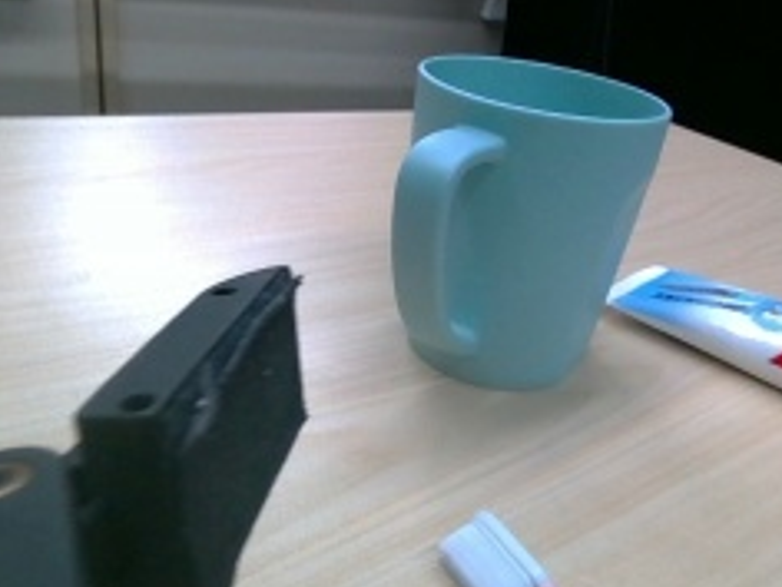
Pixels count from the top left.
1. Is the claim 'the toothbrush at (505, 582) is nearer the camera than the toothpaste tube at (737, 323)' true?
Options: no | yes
yes
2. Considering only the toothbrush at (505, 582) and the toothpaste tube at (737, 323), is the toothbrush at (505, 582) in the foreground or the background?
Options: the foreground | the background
the foreground
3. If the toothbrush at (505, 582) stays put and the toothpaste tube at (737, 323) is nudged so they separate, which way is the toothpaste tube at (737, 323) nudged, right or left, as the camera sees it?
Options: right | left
right
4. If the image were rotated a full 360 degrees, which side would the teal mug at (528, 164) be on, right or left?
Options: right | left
right
